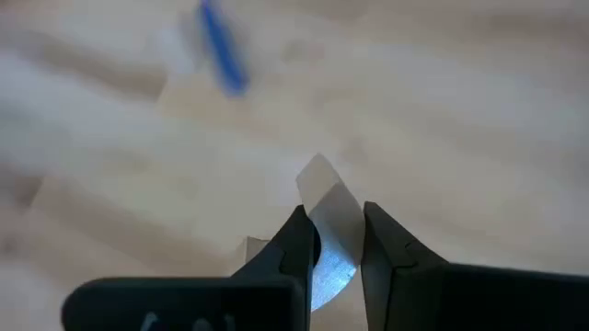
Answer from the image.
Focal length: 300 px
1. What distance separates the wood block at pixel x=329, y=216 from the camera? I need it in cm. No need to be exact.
9 cm
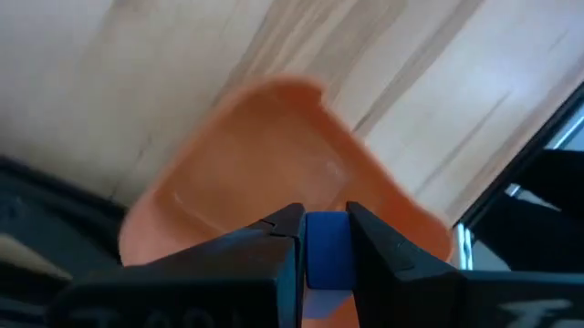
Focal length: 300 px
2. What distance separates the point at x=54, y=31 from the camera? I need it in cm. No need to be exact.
12 cm
